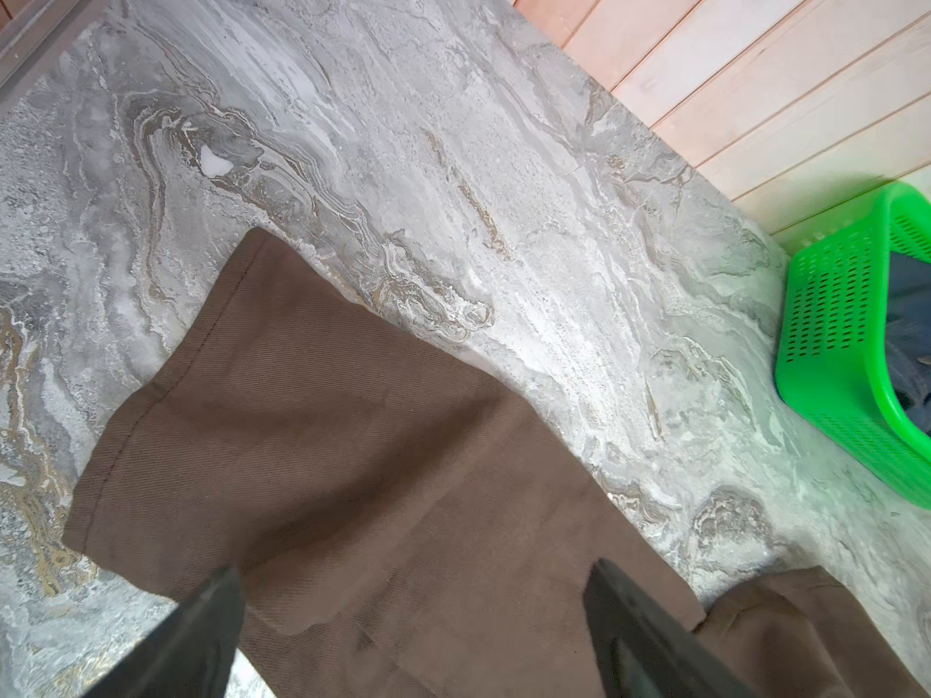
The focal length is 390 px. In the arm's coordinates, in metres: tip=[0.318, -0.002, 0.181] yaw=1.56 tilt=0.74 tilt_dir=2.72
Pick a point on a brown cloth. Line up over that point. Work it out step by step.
Brown cloth: at (314, 454)
Spot straight below the gripper: (317, 499)
Offset right in the picture ≈ -0.003 m
Offset up in the picture ≈ 0.027 m
Picture right, in the arm's axes = (cos(yaw), sin(yaw)) = (cos(1.56), sin(1.56)) = (0.011, 1.000)
Picture up, in the arm's axes = (-sin(yaw), cos(yaw)) = (-1.000, 0.011)
Move = offset right × picture right + offset up × picture up = -0.003 × (0.011, 1.000) + 0.027 × (-1.000, 0.011) = (-0.027, -0.003) m
Target = tip + move = (0.318, -0.002) + (-0.027, -0.003) = (0.291, -0.005) m
Distance to move = √((-0.027)² + (-0.003)²) = 0.027 m
Lined up already (within 0.02 m)? 0.027 ≥ 0.02, so no
